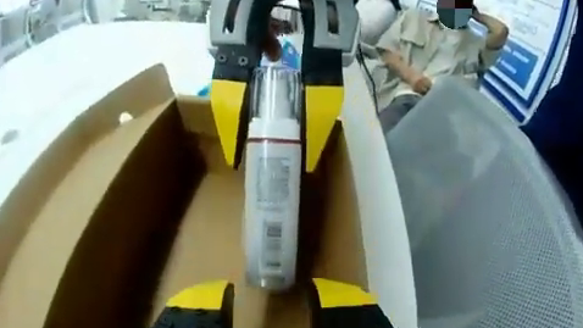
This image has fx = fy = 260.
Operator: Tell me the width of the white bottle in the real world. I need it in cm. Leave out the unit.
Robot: 2.7
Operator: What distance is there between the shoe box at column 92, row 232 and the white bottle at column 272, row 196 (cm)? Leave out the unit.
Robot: 10.8
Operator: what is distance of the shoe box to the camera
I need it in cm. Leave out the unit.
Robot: 12.0
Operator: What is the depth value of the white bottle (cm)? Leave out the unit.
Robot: 12.5
